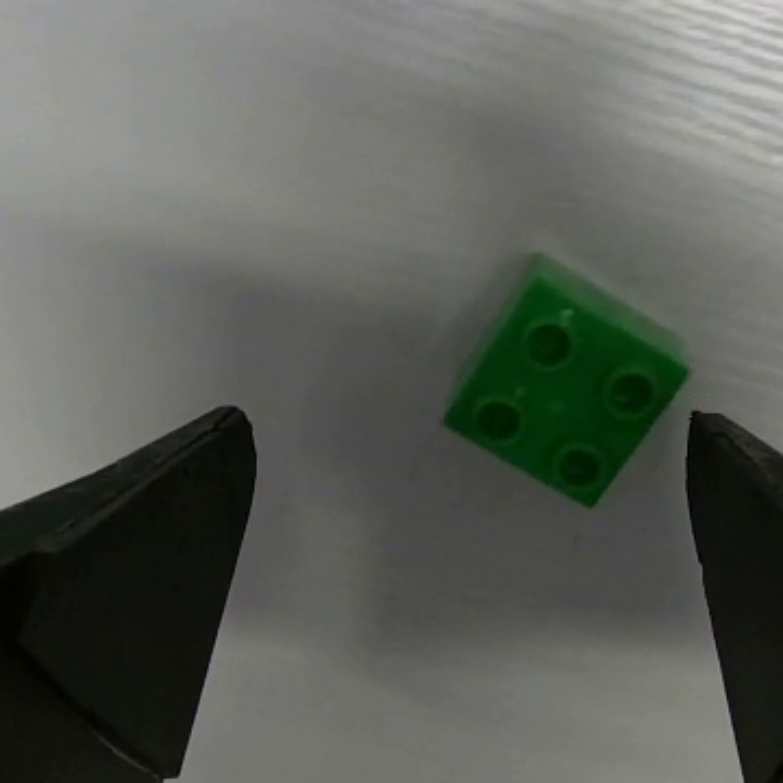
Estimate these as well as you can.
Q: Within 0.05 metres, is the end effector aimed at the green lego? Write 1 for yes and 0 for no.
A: 1
